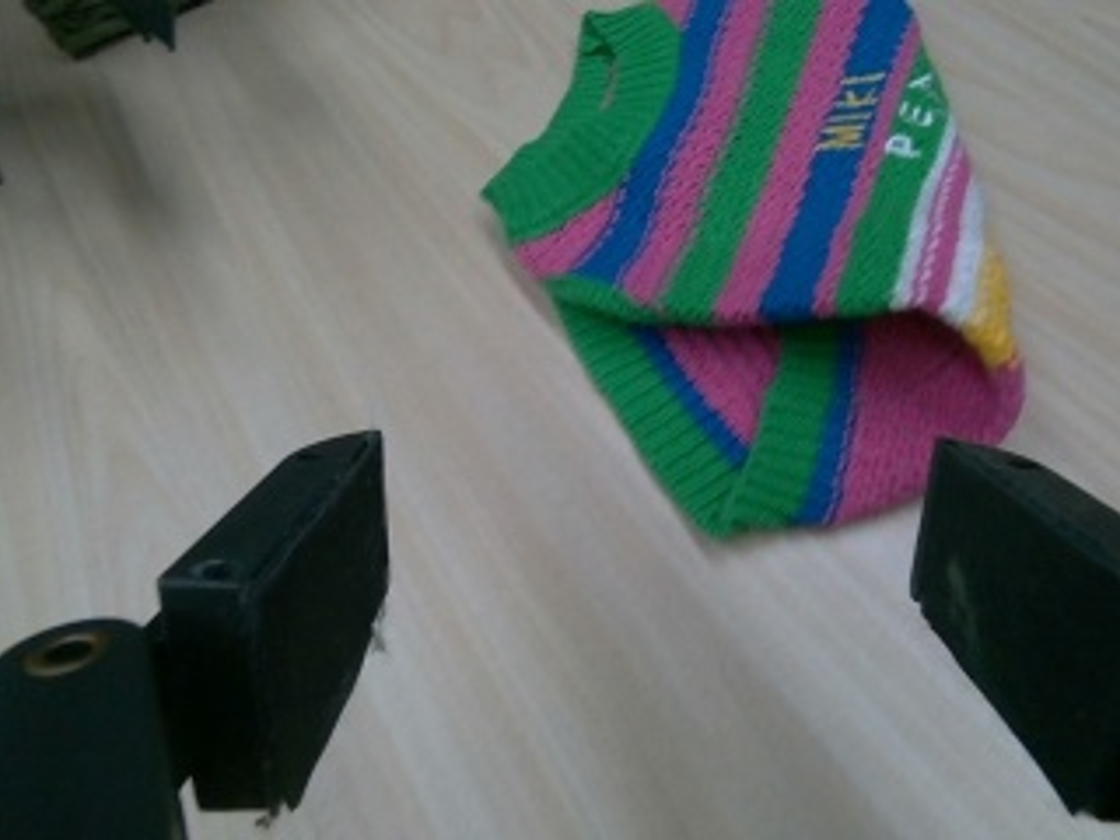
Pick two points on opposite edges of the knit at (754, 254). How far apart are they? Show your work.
True size ≈ 12.0 cm
Edge pixels: (565, 324), (970, 176)
Size in pixels = sqrt((970 - 565)^2 + (324 - 176)^2) = 431 px
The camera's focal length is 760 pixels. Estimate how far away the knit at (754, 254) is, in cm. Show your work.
Depth = focal length * true size / size in pixels = 760 * 12.0 / 431 = 21.2 cm
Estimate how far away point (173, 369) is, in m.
0.243
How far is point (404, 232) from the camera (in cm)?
25.9
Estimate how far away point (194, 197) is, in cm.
28.0
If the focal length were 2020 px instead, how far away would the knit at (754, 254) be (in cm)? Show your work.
Depth = focal length * true size / size in pixels = 2020 * 12.0 / 431 = 56.2 cm
